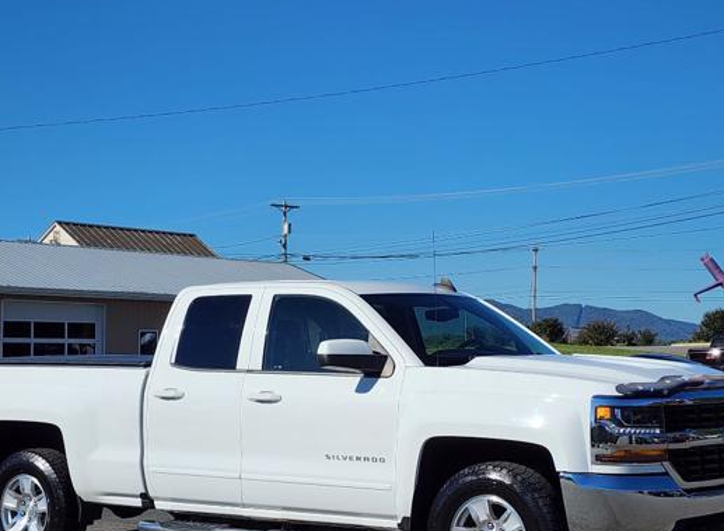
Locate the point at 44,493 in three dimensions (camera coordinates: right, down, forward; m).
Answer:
(-2.31, 1.66, 8.29)

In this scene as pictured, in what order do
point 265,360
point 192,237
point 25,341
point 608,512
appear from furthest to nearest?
point 192,237
point 25,341
point 265,360
point 608,512

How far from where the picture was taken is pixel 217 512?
7573 millimetres

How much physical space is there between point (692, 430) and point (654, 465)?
369mm

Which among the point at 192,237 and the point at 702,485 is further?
the point at 192,237

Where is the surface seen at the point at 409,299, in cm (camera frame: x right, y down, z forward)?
(32, 23, 778)

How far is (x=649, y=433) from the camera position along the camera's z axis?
6.27 metres

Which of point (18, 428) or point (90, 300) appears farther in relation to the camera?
point (90, 300)

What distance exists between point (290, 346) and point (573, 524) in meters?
2.32

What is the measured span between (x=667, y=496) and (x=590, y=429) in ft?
1.79

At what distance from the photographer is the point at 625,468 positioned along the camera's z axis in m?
6.21

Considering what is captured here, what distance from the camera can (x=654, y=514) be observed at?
619 centimetres

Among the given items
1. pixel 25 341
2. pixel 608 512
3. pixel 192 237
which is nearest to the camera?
pixel 608 512

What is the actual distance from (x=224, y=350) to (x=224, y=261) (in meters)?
39.5

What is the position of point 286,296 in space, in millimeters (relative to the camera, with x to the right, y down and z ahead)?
(-514, 210, 7792)

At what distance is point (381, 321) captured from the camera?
734 cm

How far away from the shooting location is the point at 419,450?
22.3ft

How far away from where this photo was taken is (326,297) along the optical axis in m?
7.67

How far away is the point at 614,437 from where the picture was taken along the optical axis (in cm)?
621

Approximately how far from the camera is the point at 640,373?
21.7 feet

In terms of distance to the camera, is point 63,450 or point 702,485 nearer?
point 702,485

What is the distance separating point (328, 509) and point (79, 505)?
2.17m

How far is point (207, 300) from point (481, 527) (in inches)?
104
